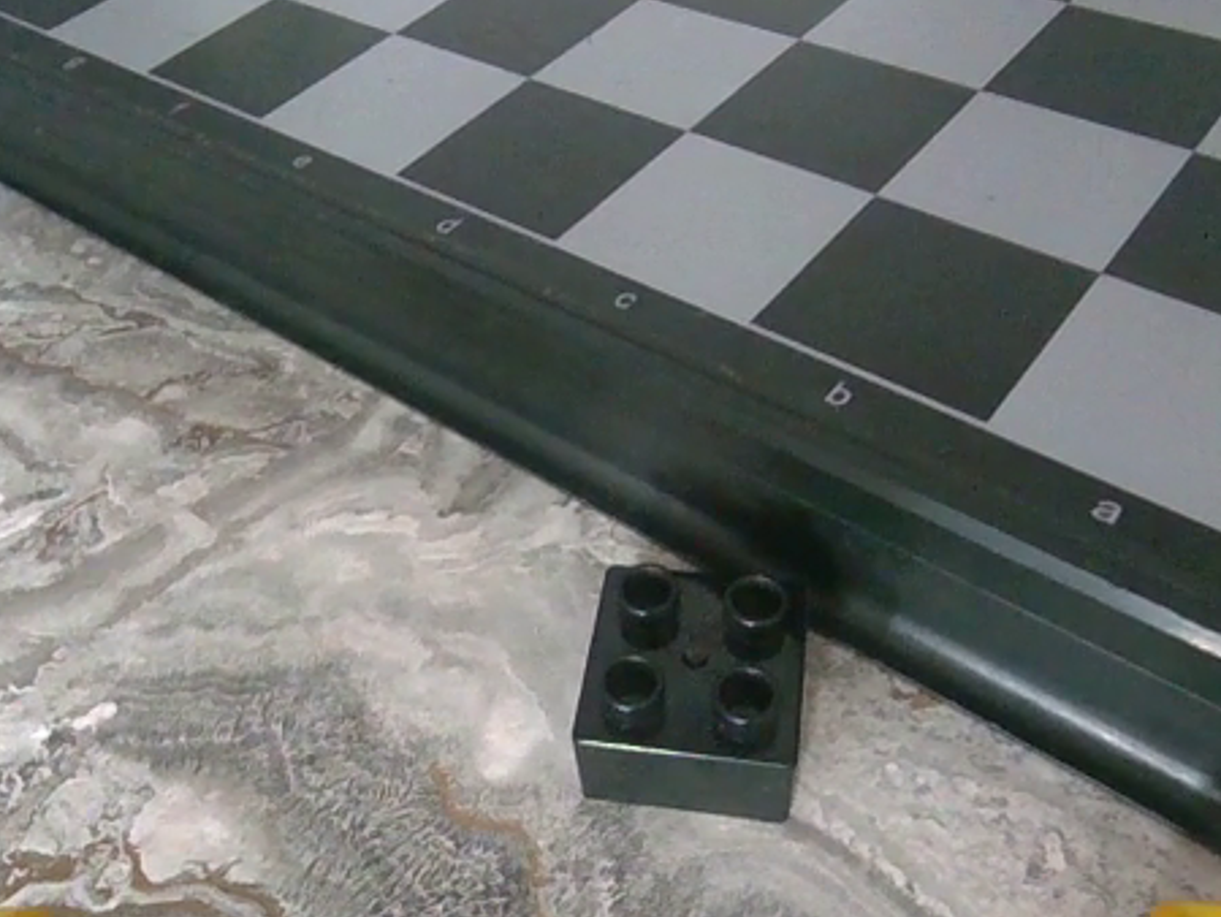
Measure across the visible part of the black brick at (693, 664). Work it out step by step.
Actual span ≈ 3.6 cm
Opposite edges: (678, 808), (703, 576)
Span in the image = √((703 - 678)² + (808 - 576)²) = 233 px
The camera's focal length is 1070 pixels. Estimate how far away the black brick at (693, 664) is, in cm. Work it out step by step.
Depth = focal length · actual span / span in the image = 1070 · 3.6 / 233 = 16.5 cm
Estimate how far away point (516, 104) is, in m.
0.215
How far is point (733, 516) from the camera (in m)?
0.174
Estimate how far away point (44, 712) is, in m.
0.184
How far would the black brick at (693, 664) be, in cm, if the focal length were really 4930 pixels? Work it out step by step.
Depth = focal length · actual span / span in the image = 4930 · 3.6 / 233 = 76.2 cm
